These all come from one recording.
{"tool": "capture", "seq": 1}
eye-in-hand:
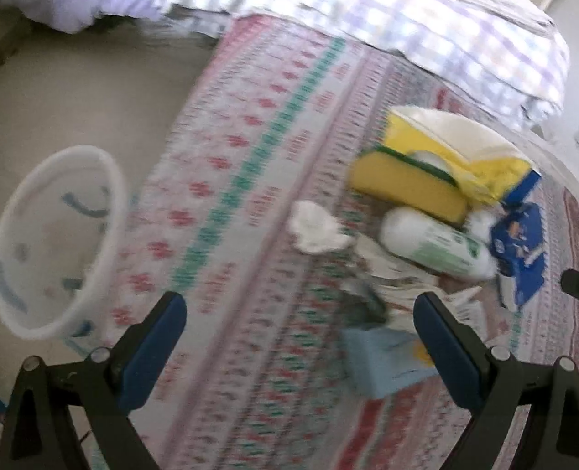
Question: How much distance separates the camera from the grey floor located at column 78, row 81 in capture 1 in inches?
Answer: 23.6 inches

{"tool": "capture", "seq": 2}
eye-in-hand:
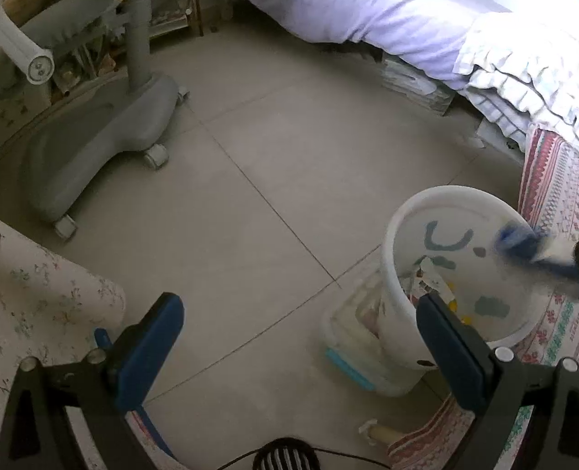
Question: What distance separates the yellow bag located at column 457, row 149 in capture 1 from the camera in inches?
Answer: 8.5 inches

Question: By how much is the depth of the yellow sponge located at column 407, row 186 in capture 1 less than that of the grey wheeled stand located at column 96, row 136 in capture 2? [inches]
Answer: 15.3 inches

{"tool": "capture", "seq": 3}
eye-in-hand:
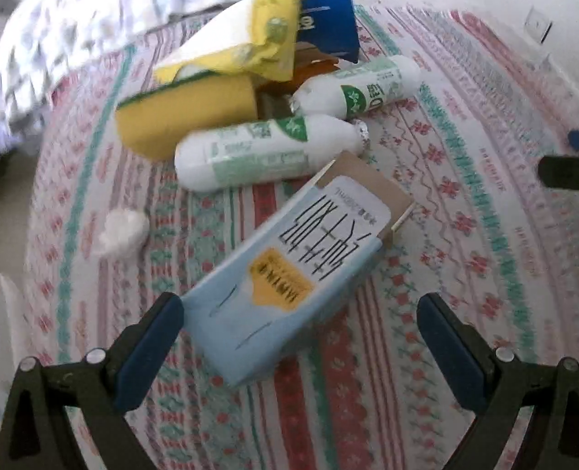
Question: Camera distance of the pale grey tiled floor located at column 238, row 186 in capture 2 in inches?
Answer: 25.0 inches

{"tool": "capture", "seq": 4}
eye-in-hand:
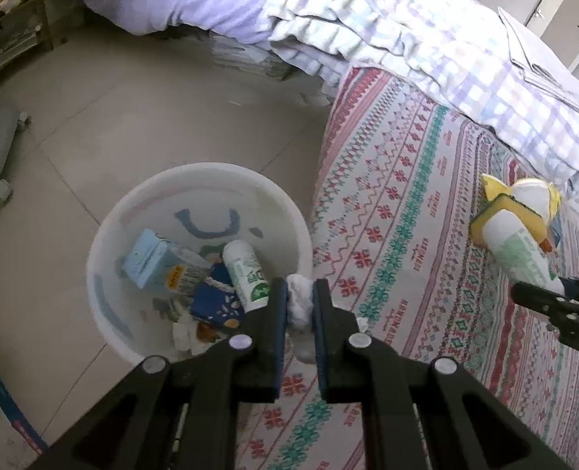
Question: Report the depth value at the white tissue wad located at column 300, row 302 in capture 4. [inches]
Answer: 4.6 inches

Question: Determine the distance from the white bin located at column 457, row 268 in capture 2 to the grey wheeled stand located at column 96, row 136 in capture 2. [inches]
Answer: 32.5 inches

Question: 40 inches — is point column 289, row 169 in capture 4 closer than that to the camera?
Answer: Yes

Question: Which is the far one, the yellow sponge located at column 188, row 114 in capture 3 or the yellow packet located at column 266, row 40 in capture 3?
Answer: The yellow sponge

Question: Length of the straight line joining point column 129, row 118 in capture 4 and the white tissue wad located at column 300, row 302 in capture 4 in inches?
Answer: 30.0 inches

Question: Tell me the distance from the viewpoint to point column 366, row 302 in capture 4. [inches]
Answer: 8.0 inches

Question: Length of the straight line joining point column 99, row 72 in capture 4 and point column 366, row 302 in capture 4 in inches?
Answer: 42.5 inches

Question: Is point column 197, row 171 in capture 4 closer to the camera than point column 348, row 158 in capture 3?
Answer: No

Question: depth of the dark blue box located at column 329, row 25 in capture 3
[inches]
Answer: 6.1 inches

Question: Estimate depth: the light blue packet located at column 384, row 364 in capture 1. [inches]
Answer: 5.9 inches

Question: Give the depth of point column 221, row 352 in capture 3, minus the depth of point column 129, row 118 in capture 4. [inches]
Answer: -20.6 inches

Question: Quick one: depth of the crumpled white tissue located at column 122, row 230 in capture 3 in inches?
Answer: 6.1 inches

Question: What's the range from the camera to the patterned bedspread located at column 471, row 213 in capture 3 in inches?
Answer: 6.3 inches

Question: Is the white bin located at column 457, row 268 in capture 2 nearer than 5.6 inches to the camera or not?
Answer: No

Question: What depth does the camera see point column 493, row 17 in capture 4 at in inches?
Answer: 11.9 inches

